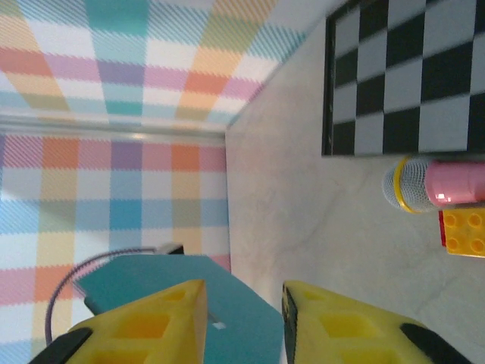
> Can you tell if your hand is to the left of the pink cylinder near (x=452, y=182)? Return JSON.
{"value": true}
> Would the toy microphone near (x=420, y=185) be close enough for the gripper fingertips to reach if they can move at most 51cm in a straight line? Return JSON.
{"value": true}
> Would 8cm of travel straight ahead put the fingertips short of the pink cylinder near (x=452, y=182)? Return JSON.
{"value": true}
